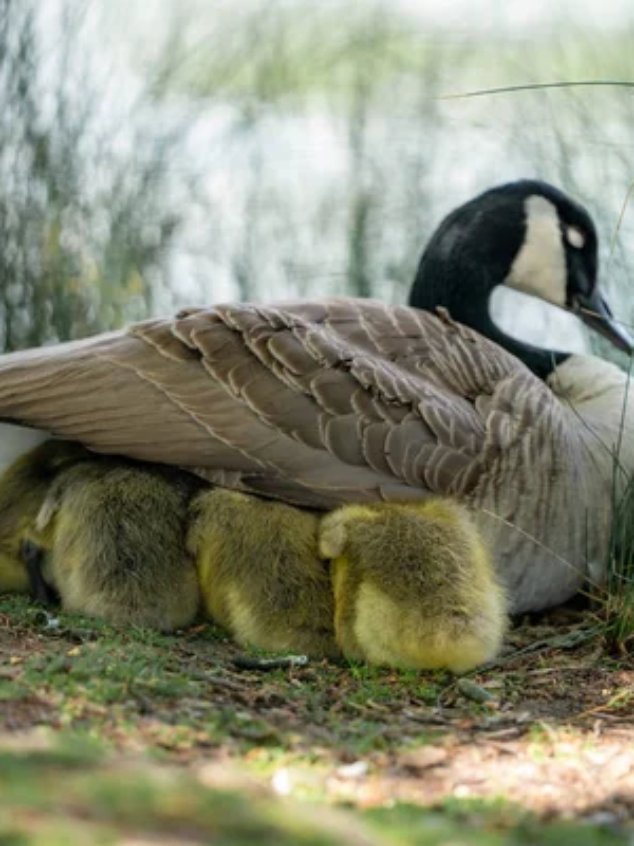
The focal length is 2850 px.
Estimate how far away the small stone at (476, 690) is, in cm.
779.9
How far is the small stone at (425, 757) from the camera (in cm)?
633.4
